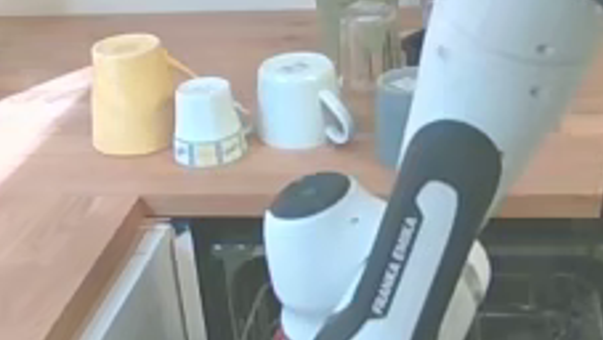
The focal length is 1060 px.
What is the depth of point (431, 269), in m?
0.698
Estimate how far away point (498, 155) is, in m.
0.658
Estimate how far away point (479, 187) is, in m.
0.666
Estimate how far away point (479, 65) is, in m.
0.661
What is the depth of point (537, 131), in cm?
67.5
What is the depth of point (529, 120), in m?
0.667
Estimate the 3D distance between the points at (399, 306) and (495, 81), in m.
0.169
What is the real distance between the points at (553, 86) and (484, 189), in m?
0.078
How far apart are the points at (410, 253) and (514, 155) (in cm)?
9.5
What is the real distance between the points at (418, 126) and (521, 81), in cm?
7.4
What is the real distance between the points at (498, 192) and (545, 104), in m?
0.063
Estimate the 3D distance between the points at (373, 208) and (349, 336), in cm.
12.0
